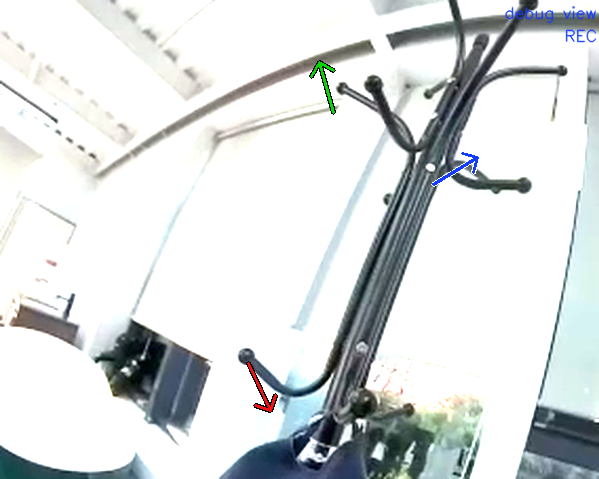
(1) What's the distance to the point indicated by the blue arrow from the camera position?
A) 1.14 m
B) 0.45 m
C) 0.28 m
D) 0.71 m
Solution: A
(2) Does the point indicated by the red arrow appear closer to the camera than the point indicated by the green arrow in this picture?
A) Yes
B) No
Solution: A
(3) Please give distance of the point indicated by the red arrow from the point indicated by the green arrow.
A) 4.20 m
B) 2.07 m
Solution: B
